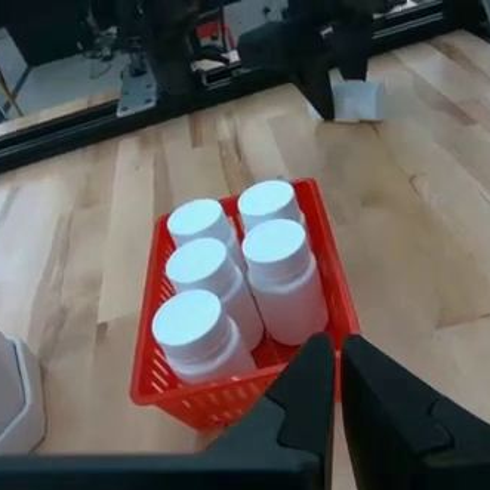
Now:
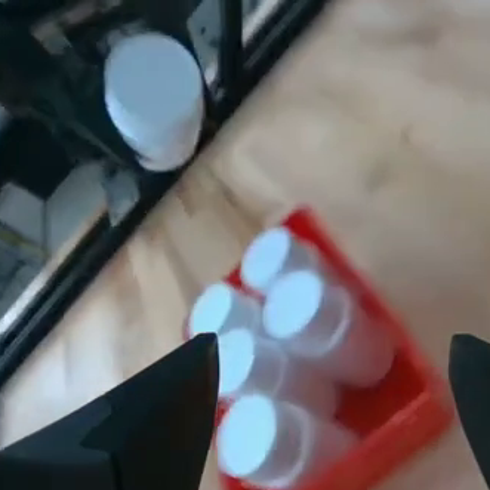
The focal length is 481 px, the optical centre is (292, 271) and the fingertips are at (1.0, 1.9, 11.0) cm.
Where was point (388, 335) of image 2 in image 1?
[328, 309]
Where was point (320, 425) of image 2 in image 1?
[240, 346]
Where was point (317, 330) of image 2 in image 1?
[278, 273]
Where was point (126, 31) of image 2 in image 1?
out of view
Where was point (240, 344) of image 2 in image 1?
[213, 250]
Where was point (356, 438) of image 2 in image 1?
[254, 369]
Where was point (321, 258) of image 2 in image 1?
[307, 226]
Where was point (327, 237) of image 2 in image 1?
[322, 212]
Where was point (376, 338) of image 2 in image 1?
[317, 306]
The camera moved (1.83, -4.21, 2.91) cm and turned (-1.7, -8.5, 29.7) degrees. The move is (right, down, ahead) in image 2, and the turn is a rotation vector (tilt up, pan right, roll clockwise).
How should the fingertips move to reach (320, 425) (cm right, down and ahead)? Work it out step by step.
Match in image 1: (240, 346)
Lens distortion: small
With the camera's turn undone = (240, 346) rotated by (1.7, 8.5, -29.7) degrees = (349, 330)
Disparity in y = 330 - 425 = -95 px
Pixels from centre = 330 - 271 = 59 px
Depth = (focal length × move down - pixels from centre × move ahead) / disparity = (481 × (-4.21) - 59 × 2.91) / (-95) = (-2025.01 - 171.69) / (-95) = -2196.7 / (-95) = 23.1 cm
Right of the camera = (x - centre x) × depth / focal length = (320 - 292) × 23.1 / 481 = 1.3 cm
Down from the camera = (y - centre y) × depth / focal length = (425 - 271) × 23.1 / 481 = 7.4 cm
From the fingertips = (right, down, depth) - fingertips = (1.3, 7.4, 23.1) - (1.0, 1.9, 11.0) = (0.3, 5.5, 12.1) cm
Is that point where the fingertips would close? no
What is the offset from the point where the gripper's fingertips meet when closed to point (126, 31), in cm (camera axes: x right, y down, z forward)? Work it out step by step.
Match in image 1: out of view, so can't triangulate
Depth ≈ 22.4 cm
Right of the camera = (x - centre x) × depth / focal length = (126 - 292) × 22.4 / 481 = -7.7 cm
Down from the camera = (y - centre y) × depth / focal length = (31 - 271) × 22.4 / 481 = -11.2 cm
From the fingertips = (right, down, depth) - fingertips = (-7.7, -11.2, 22.4) - (1.0, 1.9, 11.0) = (-8.7, -13.1, 11.4) cm
Is that point where the fingertips would close? no
